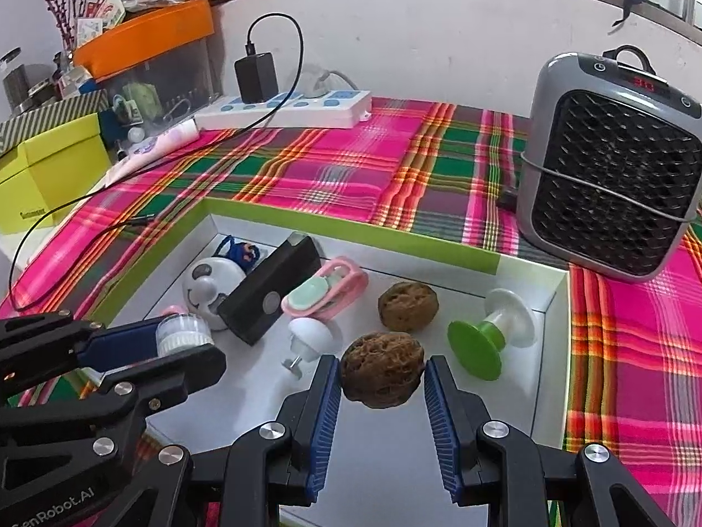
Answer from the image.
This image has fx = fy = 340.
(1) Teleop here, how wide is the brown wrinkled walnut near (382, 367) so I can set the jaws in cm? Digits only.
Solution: 2.7
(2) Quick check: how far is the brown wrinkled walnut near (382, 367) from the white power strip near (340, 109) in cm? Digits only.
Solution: 32.4
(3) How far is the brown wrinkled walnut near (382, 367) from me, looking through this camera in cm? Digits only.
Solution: 10.8
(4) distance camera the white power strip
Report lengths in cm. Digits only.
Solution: 34.4
